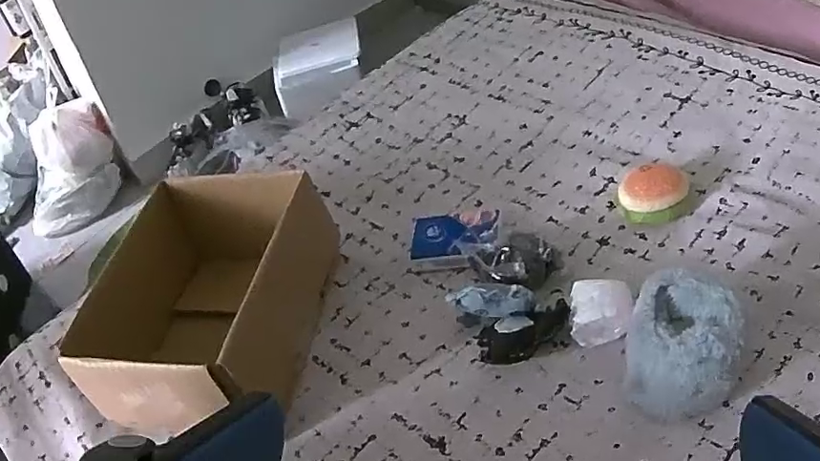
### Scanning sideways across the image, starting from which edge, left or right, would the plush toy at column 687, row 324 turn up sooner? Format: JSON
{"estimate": "right"}

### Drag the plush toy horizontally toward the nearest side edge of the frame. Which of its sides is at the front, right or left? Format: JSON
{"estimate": "right"}

